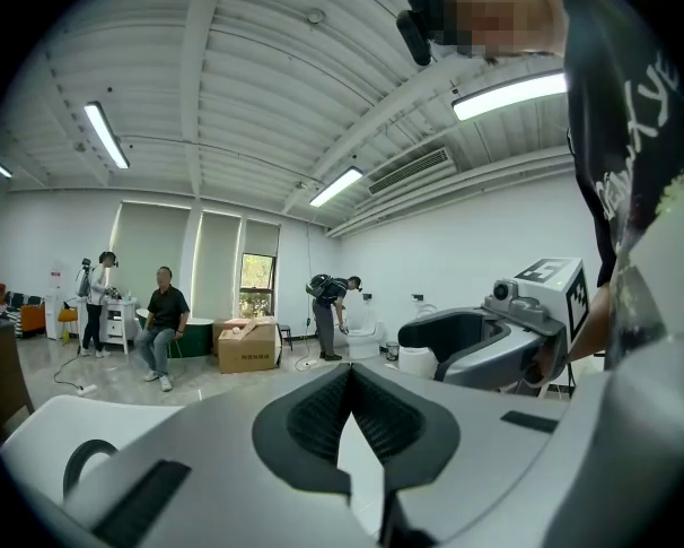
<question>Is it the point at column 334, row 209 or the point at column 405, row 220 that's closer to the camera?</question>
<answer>point at column 405, row 220</answer>
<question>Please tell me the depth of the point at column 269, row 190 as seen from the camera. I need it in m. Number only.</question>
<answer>2.99</answer>
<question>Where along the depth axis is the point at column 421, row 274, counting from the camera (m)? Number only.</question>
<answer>2.69</answer>
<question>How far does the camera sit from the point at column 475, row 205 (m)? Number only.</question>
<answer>2.03</answer>
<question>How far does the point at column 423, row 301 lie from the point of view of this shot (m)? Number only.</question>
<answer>2.60</answer>
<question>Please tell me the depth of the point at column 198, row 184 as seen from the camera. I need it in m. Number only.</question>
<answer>2.34</answer>
